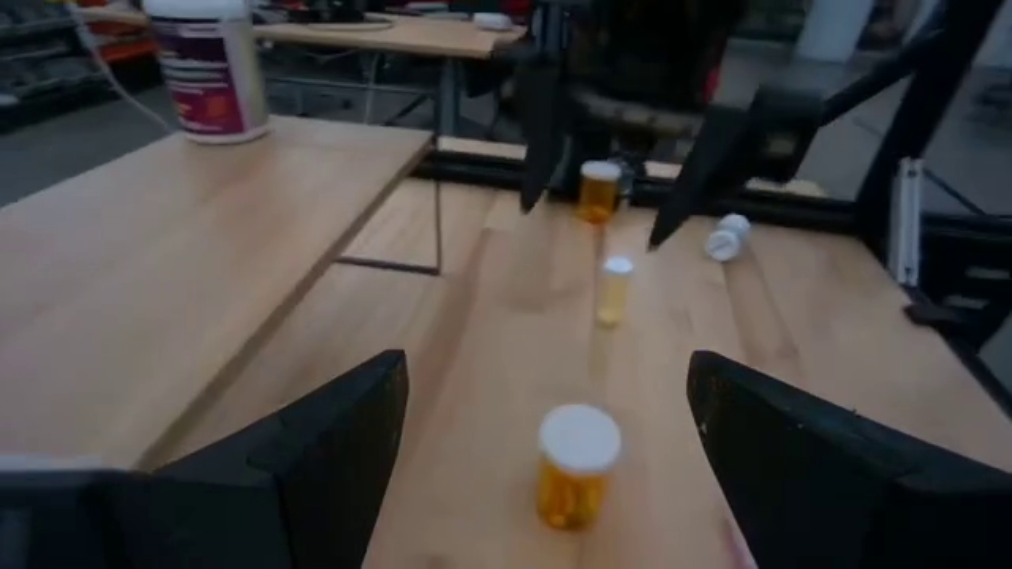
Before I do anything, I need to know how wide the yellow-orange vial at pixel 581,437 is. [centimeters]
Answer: About 3.8 cm, judging by the image.
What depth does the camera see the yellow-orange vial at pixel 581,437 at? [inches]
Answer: The camera is 11.2 in from the yellow-orange vial at pixel 581,437.
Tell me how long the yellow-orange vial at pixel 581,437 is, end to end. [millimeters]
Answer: Approximately 77 mm.
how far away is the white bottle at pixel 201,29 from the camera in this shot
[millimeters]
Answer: Looks like 346 mm.
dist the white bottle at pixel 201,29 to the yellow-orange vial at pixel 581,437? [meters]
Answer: Somewhere around 0.366 m.
